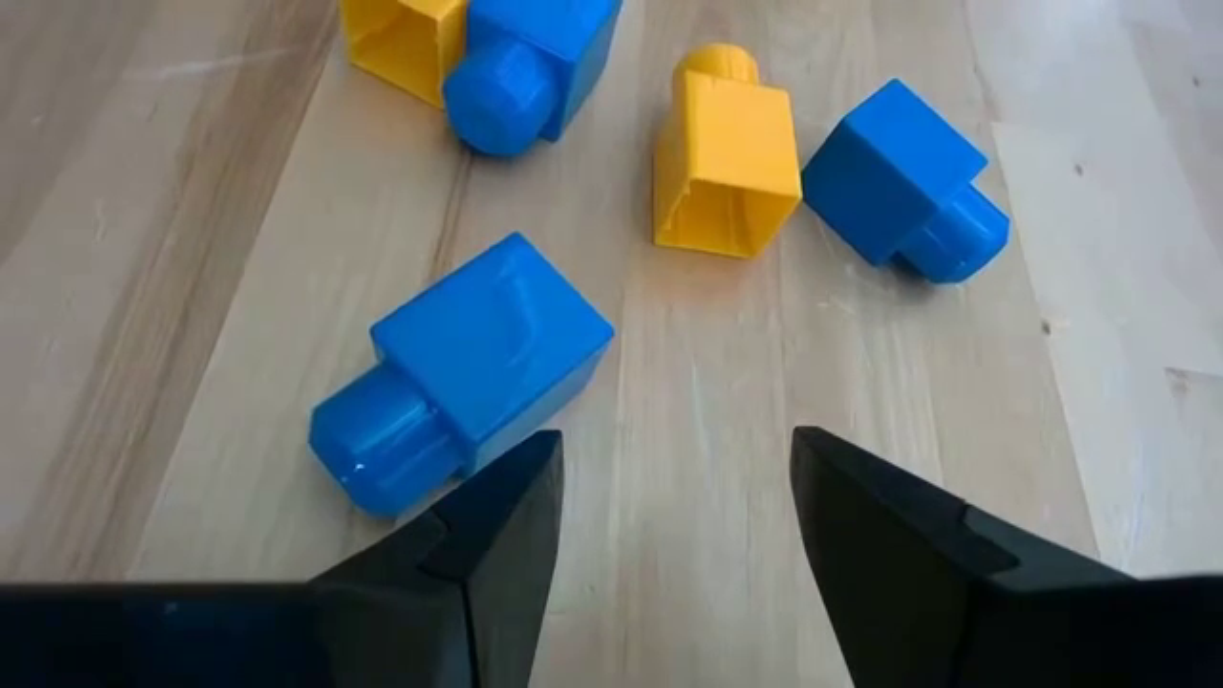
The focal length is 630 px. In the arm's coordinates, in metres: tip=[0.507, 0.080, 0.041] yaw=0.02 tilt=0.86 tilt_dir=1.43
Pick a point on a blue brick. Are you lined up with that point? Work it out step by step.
Blue brick: pixel (480, 364)
Going straight down, the gripper lands at: (628, 509)
Offset right in the image ≈ -0.036 m
Offset up in the image ≈ 0.018 m
Image right, in the arm's axes = (cos(yaw), sin(yaw)) = (cos(0.02), sin(0.02)) = (1.000, 0.020)
Image up, in the arm's axes = (-sin(yaw), cos(yaw)) = (-0.020, 1.000)
Move = offset right × image right + offset up × image up = -0.036 × (1.000, 0.020) + 0.018 × (-0.020, 1.000) = (-0.036, 0.017) m
New position = tip + move = (0.507, 0.080) + (-0.036, 0.017) = (0.471, 0.097) m
Distance to move = √((-0.036)² + 0.017²) = 0.040 m
Lined up (within 0.02 m)? 0.040 ≥ 0.02, so no
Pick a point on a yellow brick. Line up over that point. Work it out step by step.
Yellow brick: pixel (727, 153)
Going straight down, the gripper lands at: (628, 509)
Offset right in the image ≈ 0.019 m
Offset up in the image ≈ 0.082 m
Image right, in the arm's axes = (cos(yaw), sin(yaw)) = (cos(0.02), sin(0.02)) = (1.000, 0.020)
Image up, in the arm's axes = (-sin(yaw), cos(yaw)) = (-0.020, 1.000)
Move = offset right × image right + offset up × image up = 0.019 × (1.000, 0.020) + 0.082 × (-0.020, 1.000) = (0.017, 0.082) m
New position = tip + move = (0.507, 0.080) + (0.017, 0.082) = (0.524, 0.162) m
Distance to move = √(0.017² + 0.082²) = 0.084 m
Lined up before moving (within 0.02 m)? 0.084 ≥ 0.02, so no
